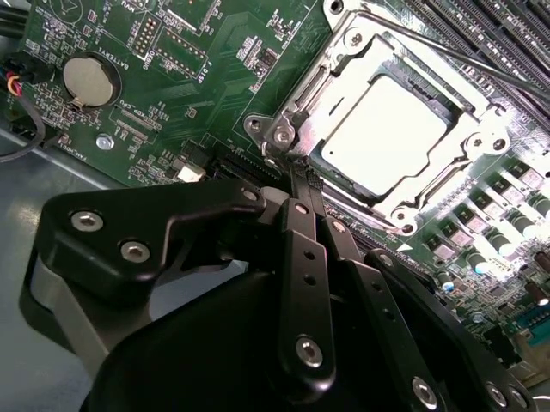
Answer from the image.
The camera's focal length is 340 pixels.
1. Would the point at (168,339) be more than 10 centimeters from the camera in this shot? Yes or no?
No
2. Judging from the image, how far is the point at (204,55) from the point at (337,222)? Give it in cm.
8.5
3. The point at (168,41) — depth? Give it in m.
0.134
